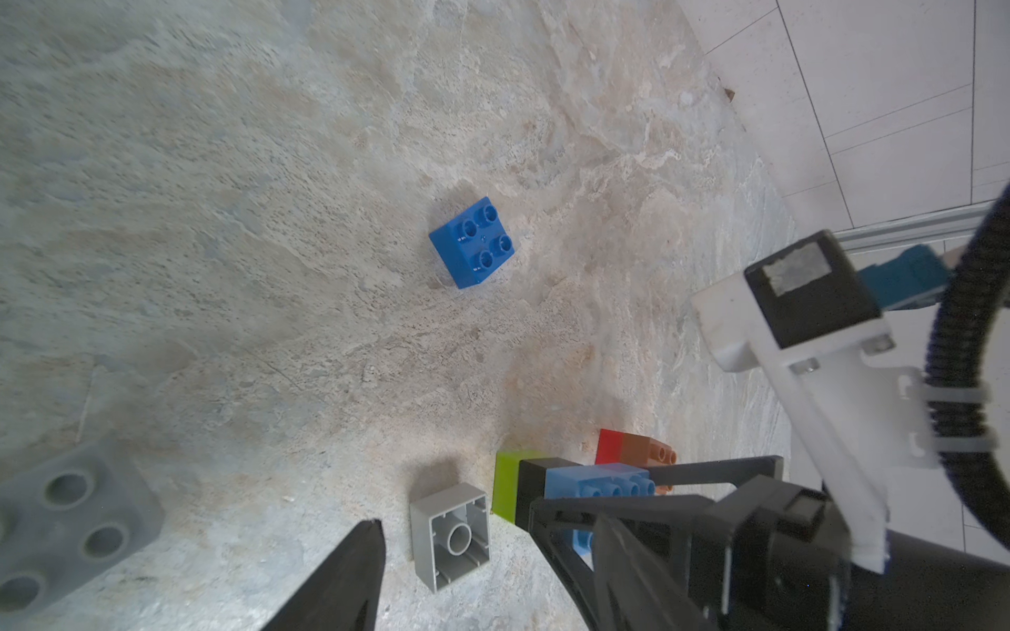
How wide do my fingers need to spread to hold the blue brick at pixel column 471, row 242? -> 35 millimetres.
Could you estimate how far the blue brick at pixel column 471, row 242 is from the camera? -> 172 millimetres.
